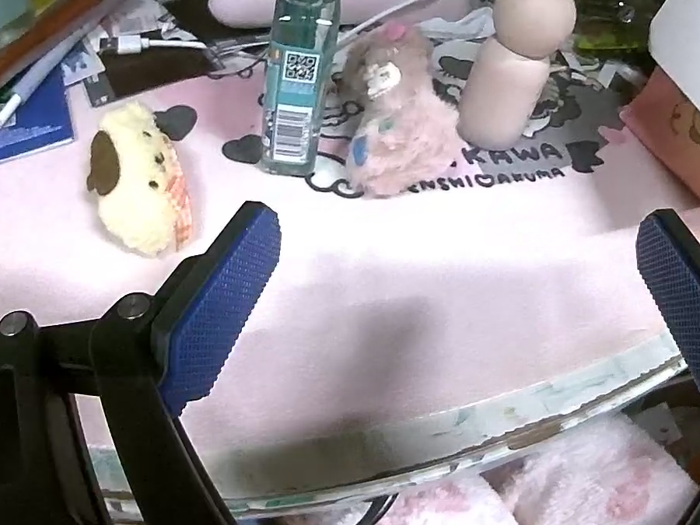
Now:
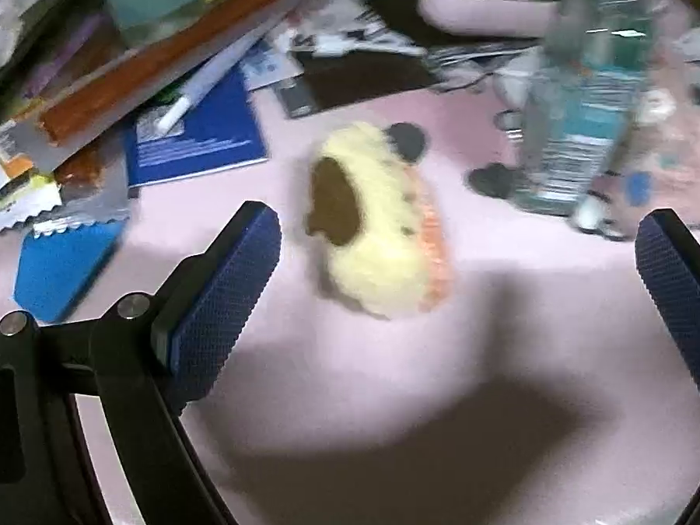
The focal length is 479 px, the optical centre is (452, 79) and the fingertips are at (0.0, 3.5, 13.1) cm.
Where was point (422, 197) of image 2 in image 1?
[170, 159]
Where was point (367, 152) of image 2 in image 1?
[131, 126]
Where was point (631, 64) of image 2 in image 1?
[310, 43]
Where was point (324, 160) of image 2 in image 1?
[99, 133]
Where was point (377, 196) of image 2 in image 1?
[134, 159]
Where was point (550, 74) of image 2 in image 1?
[269, 56]
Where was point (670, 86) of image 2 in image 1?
[402, 61]
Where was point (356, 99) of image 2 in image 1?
[146, 87]
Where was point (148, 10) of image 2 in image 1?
out of view
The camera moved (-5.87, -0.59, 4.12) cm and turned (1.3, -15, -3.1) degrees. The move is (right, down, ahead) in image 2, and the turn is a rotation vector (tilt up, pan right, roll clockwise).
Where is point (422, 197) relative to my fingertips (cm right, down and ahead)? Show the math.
In image 1: (170, 159)
Lens distortion: too large to triangulate
Estimated depth: about 15.4 cm
Right of the camera = (x - centre x) * depth / focal length = (422 - 452) * 15.4 / 479 = -1.0 cm
Down from the camera = (y - centre y) * depth / focal length = (197 - 79) * 15.4 / 479 = 3.8 cm
Offset = (right, down, depth) - fingertips = (-1.0, 3.8, 15.4) - (0.0, 3.5, 13.1) = (-1.0, 0.3, 2.3) cm
Between the fingers? no
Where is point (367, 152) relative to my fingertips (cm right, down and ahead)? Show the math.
In image 1: (131, 126)
Lens distortion: too large to triangulate
Estimated depth: about 15.0 cm
Right of the camera = (x - centre x) * depth / focal length = (367 - 452) * 15.0 / 479 = -2.7 cm
Down from the camera = (y - centre y) * depth / focal length = (152 - 79) * 15.0 / 479 = 2.3 cm
Offset = (right, down, depth) - fingertips = (-2.7, 2.3, 15.0) - (0.0, 3.5, 13.1) = (-2.7, -1.2, 1.9) cm
Between the fingers? no
